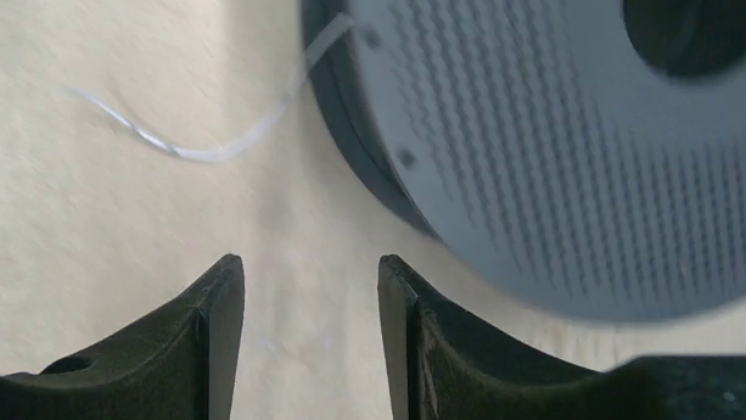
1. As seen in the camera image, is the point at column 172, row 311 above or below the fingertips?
The point at column 172, row 311 appears below the fingertips in the camera image.
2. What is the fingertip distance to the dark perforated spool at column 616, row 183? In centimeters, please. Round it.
I'd put it at 9 centimetres.
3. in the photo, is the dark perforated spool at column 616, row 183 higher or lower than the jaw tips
In the photo, the dark perforated spool at column 616, row 183 appears higher than the jaw tips.
